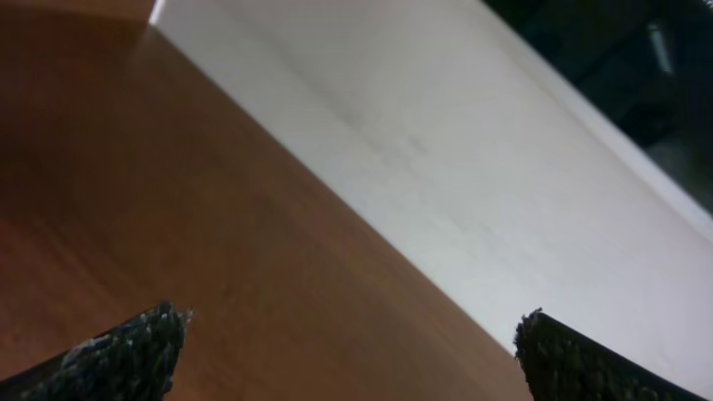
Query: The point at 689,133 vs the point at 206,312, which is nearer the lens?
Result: The point at 206,312.
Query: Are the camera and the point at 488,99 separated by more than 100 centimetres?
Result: Nope.
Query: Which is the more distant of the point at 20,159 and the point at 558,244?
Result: The point at 558,244.
